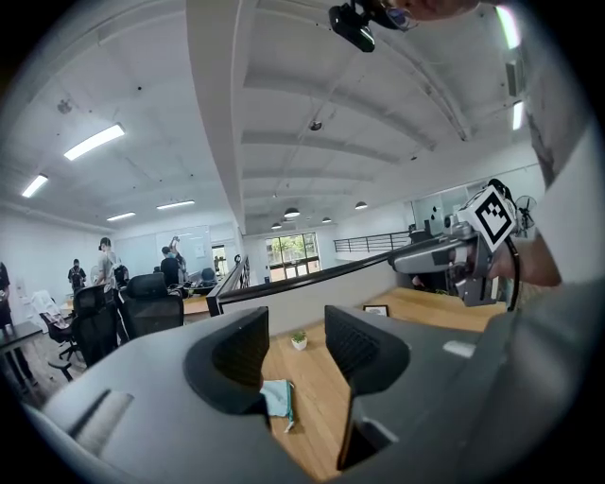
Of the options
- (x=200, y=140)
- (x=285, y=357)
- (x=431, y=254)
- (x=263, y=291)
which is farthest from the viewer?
(x=200, y=140)

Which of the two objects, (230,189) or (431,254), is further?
(230,189)

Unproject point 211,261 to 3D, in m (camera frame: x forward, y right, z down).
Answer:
(4.634, -3.170, 0.822)

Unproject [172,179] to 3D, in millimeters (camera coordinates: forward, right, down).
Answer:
(3198, -3745, -1764)

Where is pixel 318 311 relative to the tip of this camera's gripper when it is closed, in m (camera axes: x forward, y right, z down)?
(0.710, 0.108, 0.398)

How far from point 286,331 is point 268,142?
357.4 centimetres

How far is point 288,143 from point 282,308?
3.551 meters

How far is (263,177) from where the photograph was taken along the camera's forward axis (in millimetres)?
4251

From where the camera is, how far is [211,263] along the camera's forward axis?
4626 mm

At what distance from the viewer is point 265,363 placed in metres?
0.481

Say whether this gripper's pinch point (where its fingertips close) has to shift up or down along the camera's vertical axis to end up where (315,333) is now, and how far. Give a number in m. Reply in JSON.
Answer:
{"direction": "down", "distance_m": 0.468}

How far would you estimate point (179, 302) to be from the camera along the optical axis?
0.753 m

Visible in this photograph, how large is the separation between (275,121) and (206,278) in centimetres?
515.1

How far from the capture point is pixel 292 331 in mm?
725

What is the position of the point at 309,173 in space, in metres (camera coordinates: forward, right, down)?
(4.661, 0.357, -2.259)

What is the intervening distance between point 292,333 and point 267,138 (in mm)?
3679

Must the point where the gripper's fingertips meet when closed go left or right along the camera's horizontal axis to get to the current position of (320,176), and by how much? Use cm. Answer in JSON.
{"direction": "right", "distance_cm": 75.8}

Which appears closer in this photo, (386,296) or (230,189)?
(386,296)

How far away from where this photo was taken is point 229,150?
1113mm

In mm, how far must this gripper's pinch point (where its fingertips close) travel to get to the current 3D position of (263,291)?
700

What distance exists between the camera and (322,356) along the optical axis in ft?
1.640

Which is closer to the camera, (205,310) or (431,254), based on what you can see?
(431,254)

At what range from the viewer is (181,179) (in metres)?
3.391

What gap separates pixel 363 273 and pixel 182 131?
12.393 feet

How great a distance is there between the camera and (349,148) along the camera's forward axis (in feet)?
11.892

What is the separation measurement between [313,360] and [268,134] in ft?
12.786

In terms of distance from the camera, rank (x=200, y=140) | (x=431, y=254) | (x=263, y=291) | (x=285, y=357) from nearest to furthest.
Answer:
(x=431, y=254) < (x=285, y=357) < (x=263, y=291) < (x=200, y=140)
